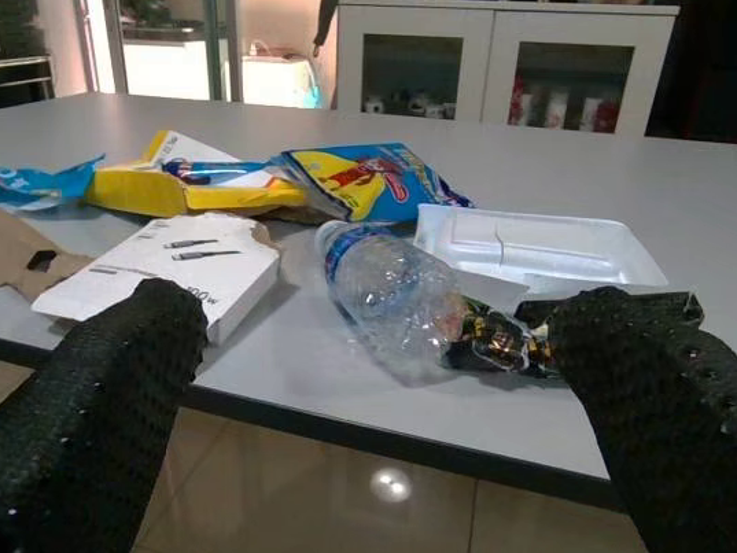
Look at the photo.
[request] What's the spatial distance between the spot at pixel (x=353, y=401) and the spot at pixel (x=703, y=365), in centimetres?
[reply] The segment joining the spot at pixel (x=353, y=401) and the spot at pixel (x=703, y=365) has a length of 19.8 cm.
[request] Estimate how far from the lens the spot at pixel (x=111, y=534) is. [centimetres]
[reply] The camera's distance to the spot at pixel (x=111, y=534) comes out to 6.7 cm.
[request] Which is closest to the camera between the spot at pixel (x=516, y=58) and the spot at pixel (x=277, y=295)?
[reply] Of the spot at pixel (x=516, y=58) and the spot at pixel (x=277, y=295), the lower depth value goes to the spot at pixel (x=277, y=295).
[request] Please compare the spot at pixel (x=703, y=365) and the spot at pixel (x=321, y=371) and say which is nearer to the camera.
[reply] Measured from the camera, the closer of the spot at pixel (x=703, y=365) and the spot at pixel (x=321, y=371) is the spot at pixel (x=703, y=365).
[request] I'm trying to tell which is farther from the camera, the spot at pixel (x=721, y=376) or the spot at pixel (x=353, y=401).
[reply] Between the spot at pixel (x=721, y=376) and the spot at pixel (x=353, y=401), the more distant from the lens is the spot at pixel (x=353, y=401).
[request] The spot at pixel (x=277, y=295) is how far from the spot at pixel (x=516, y=58), in centimetres?
[reply] The direct distance between the spot at pixel (x=516, y=58) and the spot at pixel (x=277, y=295) works out to 103.8 cm.
[request] need distance the spot at pixel (x=721, y=376) to the spot at pixel (x=321, y=371)
[centimetres]
[reply] The vector from the spot at pixel (x=721, y=376) to the spot at pixel (x=321, y=371) has a length of 22.0 cm.
